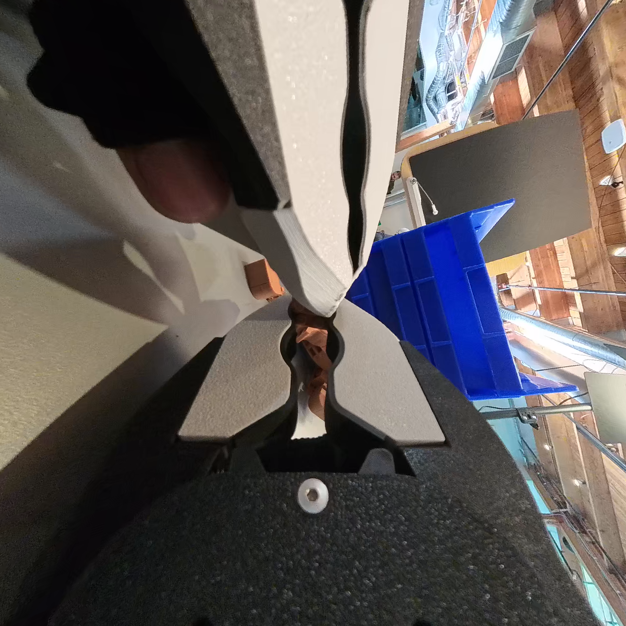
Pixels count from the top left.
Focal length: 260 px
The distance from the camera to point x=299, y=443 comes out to 0.15 m.
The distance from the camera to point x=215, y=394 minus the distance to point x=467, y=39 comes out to -4.78 m.
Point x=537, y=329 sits 4.16 m from the camera.
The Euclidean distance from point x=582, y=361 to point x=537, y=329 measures 0.83 m.
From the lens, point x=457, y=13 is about 4.86 m away.
